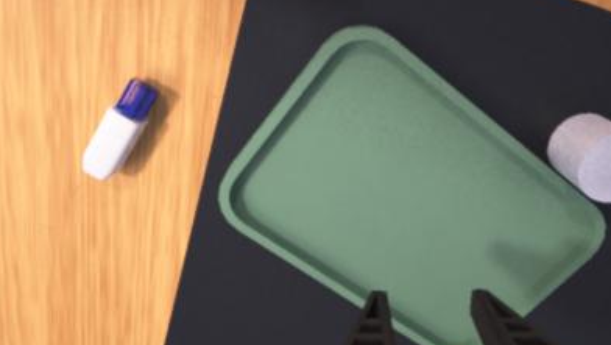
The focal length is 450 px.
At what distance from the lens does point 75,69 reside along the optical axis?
7.84 inches

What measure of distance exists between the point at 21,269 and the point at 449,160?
8.79 inches

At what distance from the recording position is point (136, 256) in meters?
0.238

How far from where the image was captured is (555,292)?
0.239 metres

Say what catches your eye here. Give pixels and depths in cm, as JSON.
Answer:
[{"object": "plug", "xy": [120, 130], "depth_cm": 19.6}, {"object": "tray", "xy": [406, 194], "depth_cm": 21.5}, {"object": "cylinder", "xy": [600, 156], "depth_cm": 17.8}]

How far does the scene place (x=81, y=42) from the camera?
19.4cm

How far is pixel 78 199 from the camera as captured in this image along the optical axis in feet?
0.740

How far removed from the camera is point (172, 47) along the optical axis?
193 millimetres

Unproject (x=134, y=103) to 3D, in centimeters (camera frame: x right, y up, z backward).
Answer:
(-7.1, 2.9, -19.2)

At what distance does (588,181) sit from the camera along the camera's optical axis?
0.599 feet

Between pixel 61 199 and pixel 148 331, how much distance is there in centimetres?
8.7

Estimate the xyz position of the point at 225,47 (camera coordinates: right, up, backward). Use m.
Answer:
(-0.034, 0.054, -0.193)

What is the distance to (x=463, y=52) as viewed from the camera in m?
0.189
